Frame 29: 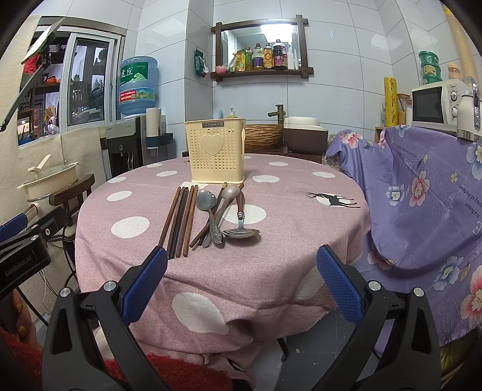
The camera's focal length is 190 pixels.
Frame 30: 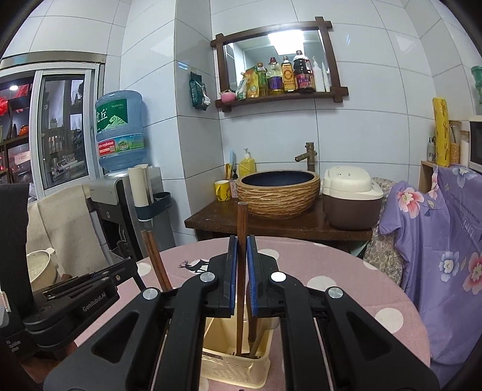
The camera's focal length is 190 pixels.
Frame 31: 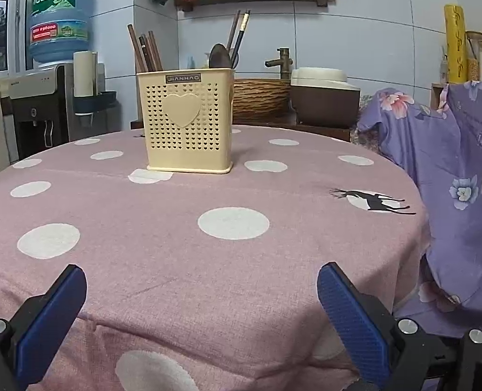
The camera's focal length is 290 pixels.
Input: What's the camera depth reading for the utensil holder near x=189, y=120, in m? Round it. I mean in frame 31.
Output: It's roughly 0.41 m from the lens.
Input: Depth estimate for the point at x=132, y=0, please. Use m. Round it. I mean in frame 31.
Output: Close to 0.90 m.
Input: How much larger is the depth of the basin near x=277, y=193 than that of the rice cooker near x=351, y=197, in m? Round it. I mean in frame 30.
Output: I'd say 0.16 m.
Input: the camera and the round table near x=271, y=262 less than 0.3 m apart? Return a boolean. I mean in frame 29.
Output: true
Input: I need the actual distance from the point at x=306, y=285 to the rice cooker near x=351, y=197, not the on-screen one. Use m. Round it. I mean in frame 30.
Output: Roughly 0.31 m in a straight line.
